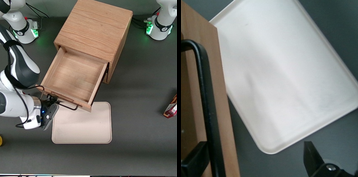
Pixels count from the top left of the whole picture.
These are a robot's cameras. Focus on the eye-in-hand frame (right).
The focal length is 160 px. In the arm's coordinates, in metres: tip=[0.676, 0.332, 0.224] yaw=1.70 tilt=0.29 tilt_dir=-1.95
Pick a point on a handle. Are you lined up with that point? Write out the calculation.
Handle: pixel (209, 114)
Spot straight below the gripper: (286, 112)
Offset right in the image: about -0.035 m
Offset up in the image: about 0.031 m
Image right, in the arm's axes = (cos(yaw), sin(yaw)) = (cos(1.70), sin(1.70)) = (-0.129, 0.992)
Image up, in the arm's axes = (-sin(yaw), cos(yaw)) = (-0.992, -0.129)
Move = offset right * image right + offset up * image up = -0.035 * (-0.129, 0.992) + 0.031 * (-0.992, -0.129) = (-0.026, -0.039) m
Goal = tip + move = (0.676, 0.332) + (-0.026, -0.039) = (0.650, 0.293) m
Distance to move = sqrt((-0.026)^2 + (-0.039)^2) = 0.047 m
Lined up (within 0.02 m)? 0.047 >= 0.02, so no
